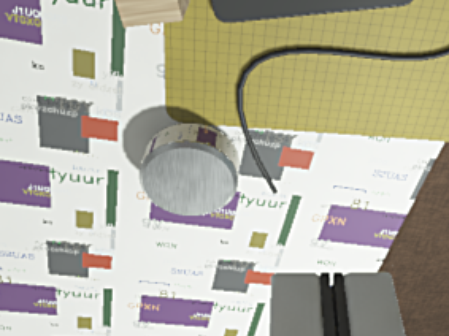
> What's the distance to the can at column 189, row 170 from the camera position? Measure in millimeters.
Approximately 386 mm.
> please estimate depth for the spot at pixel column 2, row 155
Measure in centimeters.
43.4 cm from the camera.
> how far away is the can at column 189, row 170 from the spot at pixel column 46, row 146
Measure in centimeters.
Best guess: 13.5 cm.
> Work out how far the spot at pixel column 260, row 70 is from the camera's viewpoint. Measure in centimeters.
Somewhere near 35.9 cm.
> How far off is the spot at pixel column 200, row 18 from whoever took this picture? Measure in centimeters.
Depth: 33.4 cm.
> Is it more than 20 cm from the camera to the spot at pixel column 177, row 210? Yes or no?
Yes.
